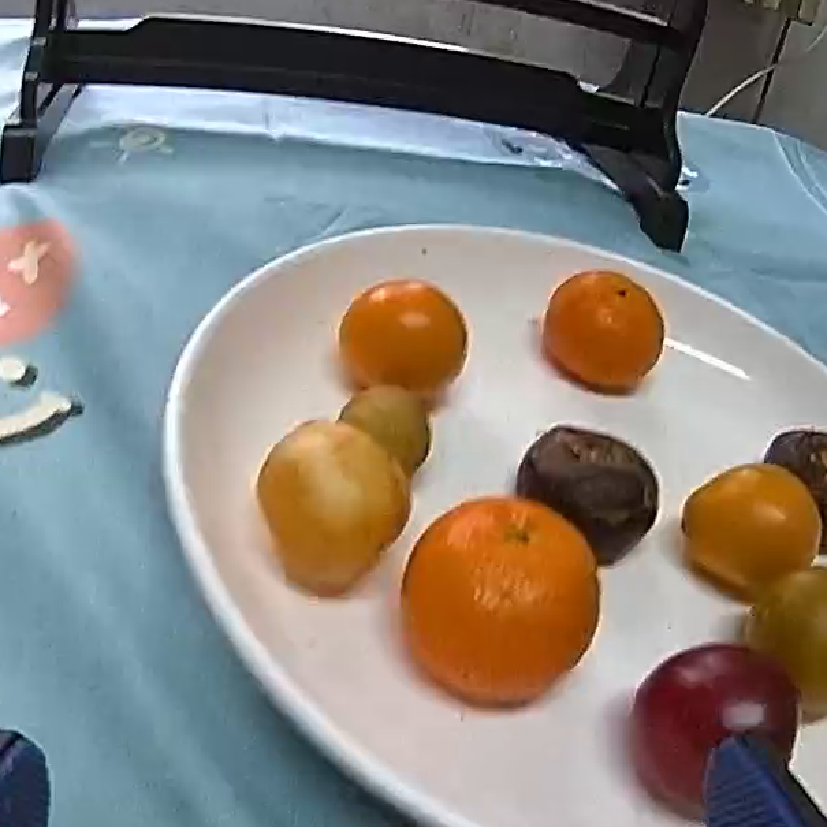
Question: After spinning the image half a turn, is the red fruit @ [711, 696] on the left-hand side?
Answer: yes

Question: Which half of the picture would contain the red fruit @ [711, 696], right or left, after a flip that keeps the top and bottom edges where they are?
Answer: left

